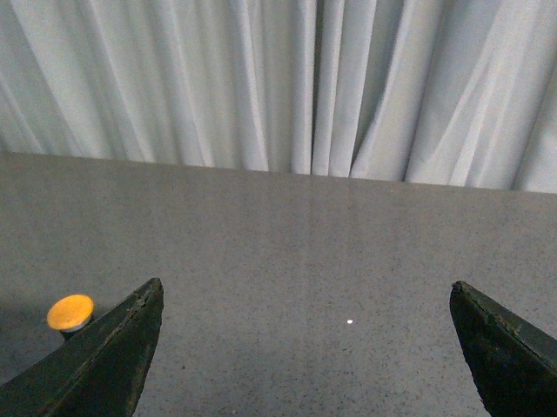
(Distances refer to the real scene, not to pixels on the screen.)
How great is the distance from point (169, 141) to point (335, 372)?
1.919ft

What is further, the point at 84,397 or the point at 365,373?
the point at 365,373

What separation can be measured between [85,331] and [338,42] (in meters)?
0.551

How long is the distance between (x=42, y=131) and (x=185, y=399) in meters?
0.747

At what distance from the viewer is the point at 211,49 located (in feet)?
2.016

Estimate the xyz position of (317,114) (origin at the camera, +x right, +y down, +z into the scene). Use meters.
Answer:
(0.068, -0.175, 0.616)

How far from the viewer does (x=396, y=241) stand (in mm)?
501

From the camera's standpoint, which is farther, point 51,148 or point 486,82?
point 51,148

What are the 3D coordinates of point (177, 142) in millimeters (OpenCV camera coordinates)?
(-216, -148, 735)

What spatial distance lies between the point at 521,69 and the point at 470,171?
0.579 feet

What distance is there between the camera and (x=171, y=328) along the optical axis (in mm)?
380

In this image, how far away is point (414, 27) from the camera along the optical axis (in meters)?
0.503

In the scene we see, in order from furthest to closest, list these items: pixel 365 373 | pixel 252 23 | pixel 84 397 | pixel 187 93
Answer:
pixel 187 93 > pixel 252 23 > pixel 365 373 > pixel 84 397

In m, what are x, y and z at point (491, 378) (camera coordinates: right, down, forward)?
(0.051, 0.040, 0.082)

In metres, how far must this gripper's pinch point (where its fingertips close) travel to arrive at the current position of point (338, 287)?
0.340

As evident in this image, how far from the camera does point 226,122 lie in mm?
687

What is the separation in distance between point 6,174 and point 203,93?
469 mm

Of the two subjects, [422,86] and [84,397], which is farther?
[422,86]

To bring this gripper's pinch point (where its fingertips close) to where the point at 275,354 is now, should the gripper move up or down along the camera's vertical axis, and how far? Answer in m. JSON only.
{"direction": "down", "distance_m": 0.121}

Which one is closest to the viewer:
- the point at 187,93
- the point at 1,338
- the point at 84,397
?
the point at 84,397

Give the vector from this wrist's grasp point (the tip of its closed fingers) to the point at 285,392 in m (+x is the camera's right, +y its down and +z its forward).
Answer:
(-0.001, 0.142, 0.215)

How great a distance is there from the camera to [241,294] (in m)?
0.421

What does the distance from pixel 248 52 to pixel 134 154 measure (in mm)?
359

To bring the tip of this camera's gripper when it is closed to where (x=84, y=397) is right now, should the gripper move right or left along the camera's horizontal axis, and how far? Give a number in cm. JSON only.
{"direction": "left", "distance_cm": 4.5}

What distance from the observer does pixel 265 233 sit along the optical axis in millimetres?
529

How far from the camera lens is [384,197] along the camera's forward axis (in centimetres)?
61.0

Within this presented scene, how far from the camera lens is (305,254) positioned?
483 millimetres
